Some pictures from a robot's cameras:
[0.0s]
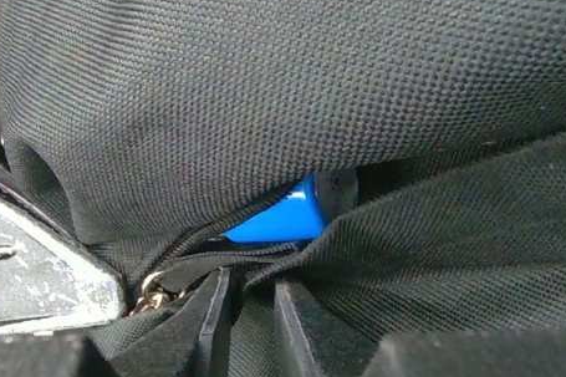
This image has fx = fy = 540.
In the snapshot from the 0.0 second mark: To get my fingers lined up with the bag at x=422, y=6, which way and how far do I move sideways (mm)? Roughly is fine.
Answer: Right by 23 millimetres
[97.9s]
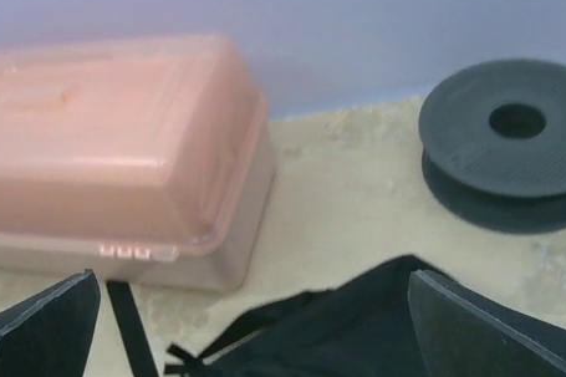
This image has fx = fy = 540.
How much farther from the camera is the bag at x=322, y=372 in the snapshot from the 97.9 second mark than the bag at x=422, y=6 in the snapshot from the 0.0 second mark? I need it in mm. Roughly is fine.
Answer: 346 millimetres
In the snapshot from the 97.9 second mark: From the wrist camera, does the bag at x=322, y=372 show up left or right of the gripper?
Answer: Right
